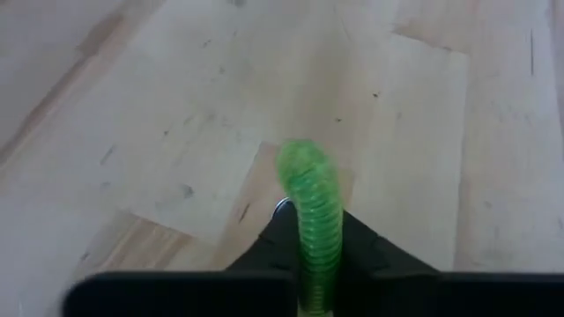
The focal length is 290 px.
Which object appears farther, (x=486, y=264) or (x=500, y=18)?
(x=500, y=18)

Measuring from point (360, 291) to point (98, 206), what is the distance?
0.328 ft

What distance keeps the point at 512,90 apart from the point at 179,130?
165 mm

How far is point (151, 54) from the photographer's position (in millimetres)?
143

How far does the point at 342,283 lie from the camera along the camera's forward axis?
77 mm

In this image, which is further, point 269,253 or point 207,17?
point 207,17

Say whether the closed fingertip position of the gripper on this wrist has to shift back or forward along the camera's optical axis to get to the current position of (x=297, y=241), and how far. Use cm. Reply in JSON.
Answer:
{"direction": "back", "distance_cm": 3.4}

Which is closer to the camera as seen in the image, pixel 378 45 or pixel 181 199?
pixel 181 199

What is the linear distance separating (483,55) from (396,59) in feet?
0.17

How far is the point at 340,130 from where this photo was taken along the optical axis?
0.13m

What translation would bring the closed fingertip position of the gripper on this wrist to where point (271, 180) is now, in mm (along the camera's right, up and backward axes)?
(-15, 11, -7)

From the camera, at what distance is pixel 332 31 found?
157mm

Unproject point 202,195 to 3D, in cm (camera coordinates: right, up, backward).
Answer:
(-3.2, -1.4, -11.3)

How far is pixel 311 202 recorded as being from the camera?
0.285 ft

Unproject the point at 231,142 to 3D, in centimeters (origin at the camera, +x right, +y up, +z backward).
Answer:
(-2.3, 0.8, -12.4)

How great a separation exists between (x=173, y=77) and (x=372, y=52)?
0.338 feet

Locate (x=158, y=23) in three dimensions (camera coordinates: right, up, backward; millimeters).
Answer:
(-68, 75, -154)

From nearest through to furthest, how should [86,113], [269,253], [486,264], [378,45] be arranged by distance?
[269,253] → [486,264] → [86,113] → [378,45]

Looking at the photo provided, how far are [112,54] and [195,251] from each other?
4.30 inches

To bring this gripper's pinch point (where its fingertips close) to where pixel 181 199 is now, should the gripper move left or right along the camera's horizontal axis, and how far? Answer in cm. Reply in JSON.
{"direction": "left", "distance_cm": 5.1}

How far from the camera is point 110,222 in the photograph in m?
0.11

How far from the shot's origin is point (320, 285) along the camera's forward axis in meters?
0.08

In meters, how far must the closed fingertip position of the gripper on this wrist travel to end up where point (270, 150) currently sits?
0.03

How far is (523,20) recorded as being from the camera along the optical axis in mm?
169

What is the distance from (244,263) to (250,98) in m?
0.09

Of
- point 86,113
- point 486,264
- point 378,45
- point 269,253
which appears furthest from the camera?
point 378,45

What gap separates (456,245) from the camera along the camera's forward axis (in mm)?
109
